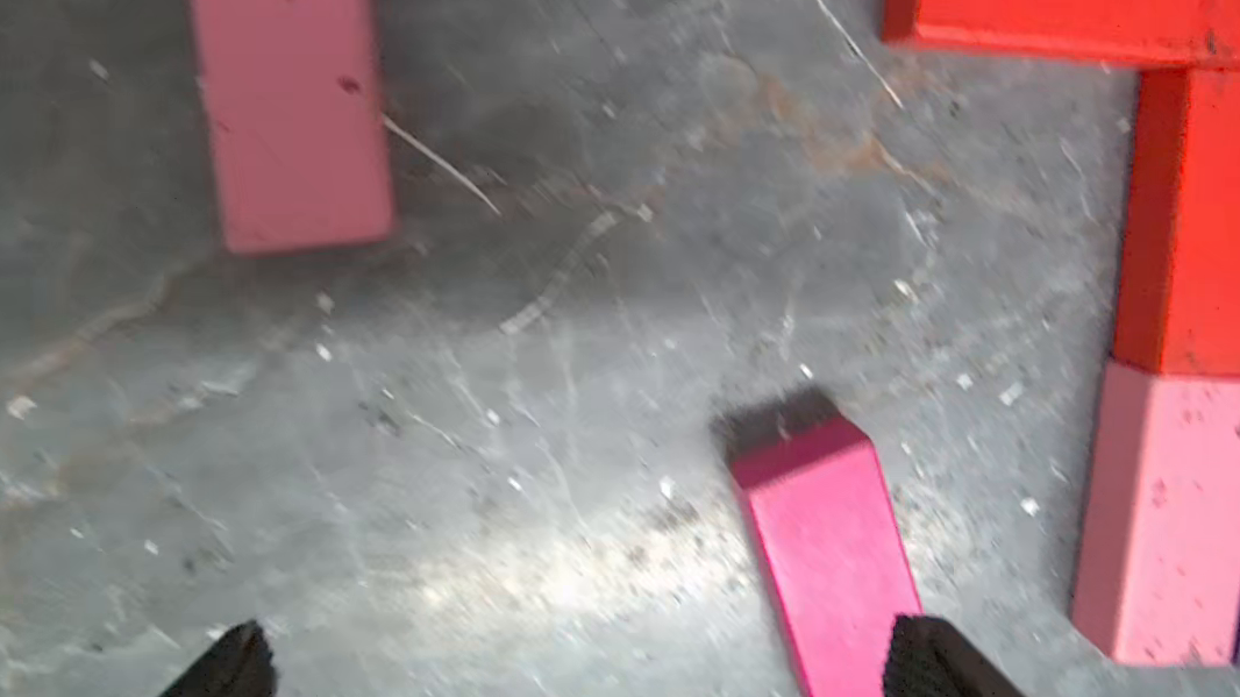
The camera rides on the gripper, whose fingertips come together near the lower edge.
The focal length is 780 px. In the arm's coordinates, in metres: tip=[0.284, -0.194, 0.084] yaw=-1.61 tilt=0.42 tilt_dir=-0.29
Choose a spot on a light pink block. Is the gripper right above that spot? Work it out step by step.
Light pink block: at (284, 61)
Going straight down, the gripper lands at: (552, 468)
Offset right in the picture ≈ -0.048 m
Offset up in the picture ≈ 0.078 m
Picture right, in the arm's axes = (cos(yaw), sin(yaw)) = (cos(-1.61), sin(-1.61)) = (-0.039, -0.999)
Picture up, in the arm's axes = (-sin(yaw), cos(yaw)) = (0.999, -0.039)
Move = offset right × picture right + offset up × picture up = -0.048 × (-0.039, -0.999) + 0.078 × (0.999, -0.039) = (0.080, 0.045) m
Goal = tip + move = (0.284, -0.194) + (0.080, 0.045) = (0.364, -0.149) m
Length of the move = √(0.080² + 0.045²) = 0.092 m
Lined up (within 0.02 m)? 0.092 ≥ 0.02, so no
